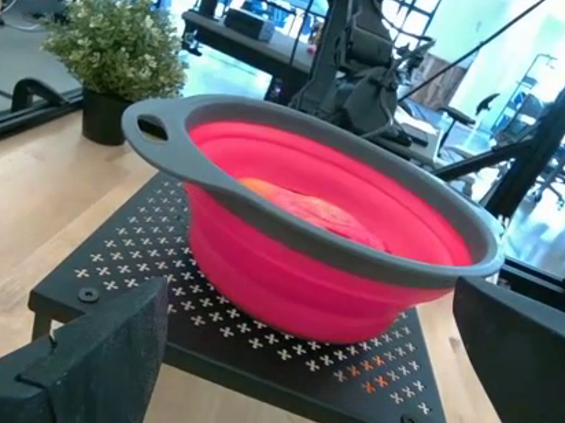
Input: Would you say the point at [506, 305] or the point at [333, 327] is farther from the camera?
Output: the point at [333, 327]
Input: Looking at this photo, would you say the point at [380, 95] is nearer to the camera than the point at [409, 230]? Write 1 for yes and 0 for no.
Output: 0
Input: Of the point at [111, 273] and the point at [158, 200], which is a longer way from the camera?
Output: the point at [158, 200]
